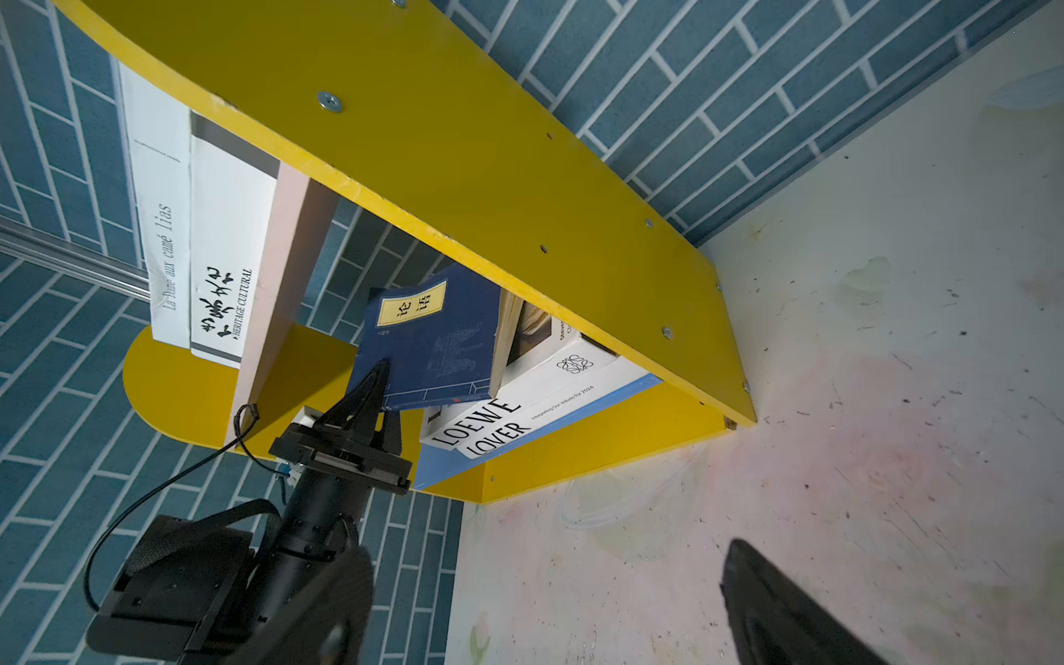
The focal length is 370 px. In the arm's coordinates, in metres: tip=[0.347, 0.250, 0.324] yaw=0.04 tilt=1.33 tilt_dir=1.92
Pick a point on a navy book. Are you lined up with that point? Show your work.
Navy book: at (441, 326)
Going straight down, the gripper lands at: (917, 636)
Gap right in the image ~ -0.160 m
Gap up in the image ~ 0.211 m
Image right, in the arm's axes = (cos(yaw), sin(yaw)) = (cos(0.04), sin(0.04)) = (0.999, 0.040)
Image up, in the arm's axes = (-sin(yaw), cos(yaw)) = (-0.040, 0.999)
Move = gap right * image right + gap up * image up = -0.160 * (0.999, 0.040) + 0.211 * (-0.040, 0.999) = (-0.168, 0.204) m
Goal = tip + move = (0.347, 0.250) + (-0.168, 0.204) = (0.179, 0.454) m
Distance to move = sqrt((-0.168)**2 + 0.204**2) = 0.264 m
Lined up (within 0.02 m)? 0.264 >= 0.02, so no
